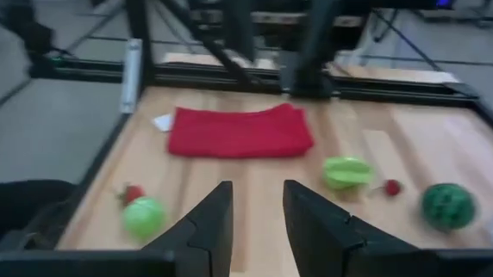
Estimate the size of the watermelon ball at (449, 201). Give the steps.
Real size ≈ 6.1 cm
Opposite edges: (449, 183), (449, 230)
Size in pixels = 230 − 183 = 47 px
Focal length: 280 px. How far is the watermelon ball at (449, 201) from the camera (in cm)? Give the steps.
Depth = focal length × real size ÷ size in pixels = 280 × 6.1 ÷ 47 = 36.3 cm
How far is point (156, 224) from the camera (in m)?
0.34
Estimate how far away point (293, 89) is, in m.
0.60
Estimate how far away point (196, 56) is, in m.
0.73
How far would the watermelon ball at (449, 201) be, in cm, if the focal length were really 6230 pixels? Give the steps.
Depth = focal length × real size ÷ size in pixels = 6230 × 6.1 ÷ 47 = 808.6 cm
